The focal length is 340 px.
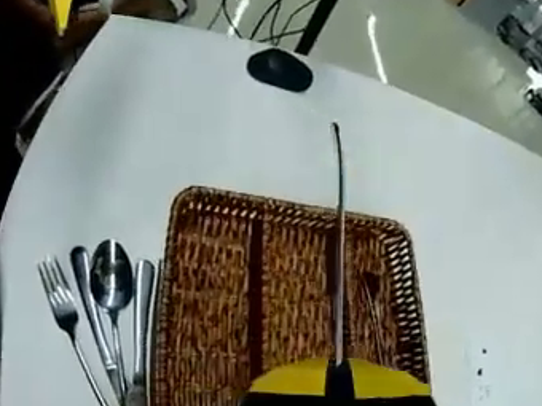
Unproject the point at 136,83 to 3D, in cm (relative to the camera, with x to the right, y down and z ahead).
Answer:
(-18.5, -15.7, 40.7)

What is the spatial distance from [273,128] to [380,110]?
206mm

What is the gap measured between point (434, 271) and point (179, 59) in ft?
1.524

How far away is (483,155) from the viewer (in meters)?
0.581

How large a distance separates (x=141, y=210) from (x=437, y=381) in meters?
0.387

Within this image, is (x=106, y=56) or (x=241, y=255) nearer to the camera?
(x=241, y=255)

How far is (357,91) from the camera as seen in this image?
533 millimetres

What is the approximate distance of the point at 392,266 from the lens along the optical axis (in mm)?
369

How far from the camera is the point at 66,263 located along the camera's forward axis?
283mm

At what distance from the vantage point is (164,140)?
1.246 ft

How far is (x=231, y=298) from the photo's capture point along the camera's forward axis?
12.32 inches

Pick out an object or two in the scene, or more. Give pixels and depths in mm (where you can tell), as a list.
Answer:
- slim knife (340,245)
- fork (69,324): 258 mm
- tray (284,324): 314 mm

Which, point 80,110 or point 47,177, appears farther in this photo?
point 80,110

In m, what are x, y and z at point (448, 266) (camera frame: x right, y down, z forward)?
(0.243, 0.088, 0.414)

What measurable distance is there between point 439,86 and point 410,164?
7.412 feet

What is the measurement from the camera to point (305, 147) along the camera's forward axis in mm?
437

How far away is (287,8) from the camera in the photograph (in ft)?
6.861

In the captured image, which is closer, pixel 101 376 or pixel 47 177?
pixel 101 376
